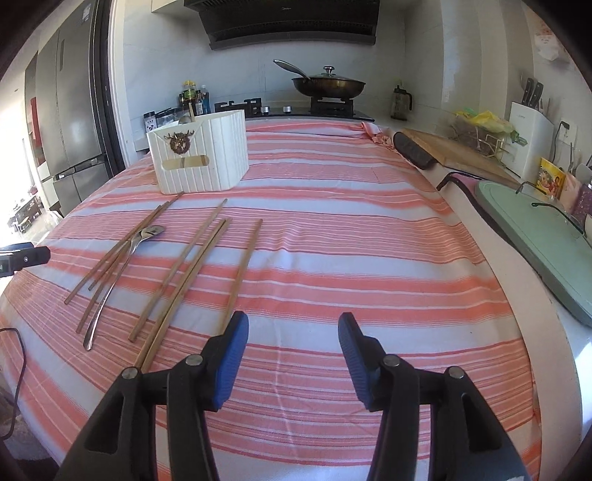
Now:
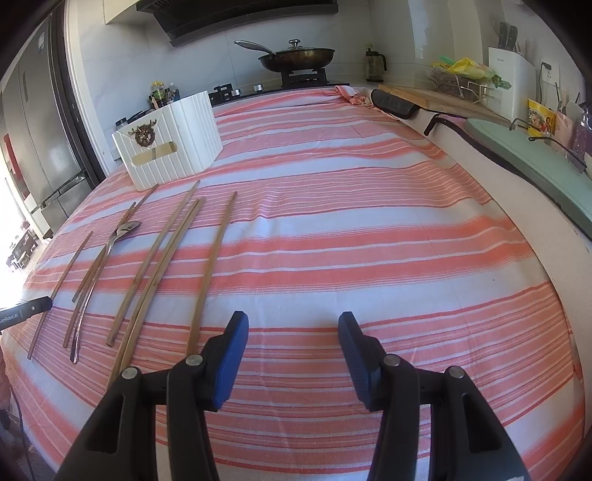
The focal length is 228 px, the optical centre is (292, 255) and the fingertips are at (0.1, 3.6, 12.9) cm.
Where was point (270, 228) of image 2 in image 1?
[291, 261]
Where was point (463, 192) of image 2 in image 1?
[460, 252]
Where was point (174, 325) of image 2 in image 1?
[198, 334]
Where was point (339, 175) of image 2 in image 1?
[354, 220]
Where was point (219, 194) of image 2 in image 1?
[245, 217]
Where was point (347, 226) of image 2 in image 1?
[356, 270]
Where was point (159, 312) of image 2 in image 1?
[184, 319]
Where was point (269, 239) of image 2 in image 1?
[289, 271]
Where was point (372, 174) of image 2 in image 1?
[383, 224]
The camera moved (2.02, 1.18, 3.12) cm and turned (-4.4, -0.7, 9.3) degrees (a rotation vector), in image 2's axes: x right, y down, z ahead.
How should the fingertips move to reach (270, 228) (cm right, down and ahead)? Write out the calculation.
Same point in image 1: (291, 261)
Lens distortion: small
With the camera's turn undone = (291, 261) rotated by (4.4, 0.7, -9.3) degrees = (293, 243)
Disparity in x = 293 - 270 = 23 px
Pixels from centre = 293 - 292 = 1 px
Depth = (focal length * move right - pixels from centre * move ahead) / disparity = (228 * 2.02 - 1 * 3.12) / 23 = (460.56 - 3.12) / 23 = 457.44 / 23 = 19.9 cm
Right of the camera = (x - centre x) * depth / focal length = (270 - 292) * 19.9 / 228 = -1.9 cm
Down from the camera = (y - centre y) * depth / focal length = (228 - 255) * 19.9 / 228 = -2.4 cm
Offset = (right, down, depth) - fingertips = (-1.9, -2.4, 19.9) - (0.1, 3.6, 12.9) = (-2.0, -6.0, 7.0) cm
Between the fingers? no
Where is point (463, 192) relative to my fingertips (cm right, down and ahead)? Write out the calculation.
Same point in image 1: (460, 252)
Lens distortion: too large to triangulate
Depth ≈ 17.7 cm
Right of the camera ≈ 17.6 cm
Down from the camera ≈ -6.4 cm
Offset = (right, down, depth) - fingertips = (17.6, -6.4, 17.7) - (0.1, 3.6, 12.9) = (17.5, -10.0, 4.8) cm
Between the fingers? no
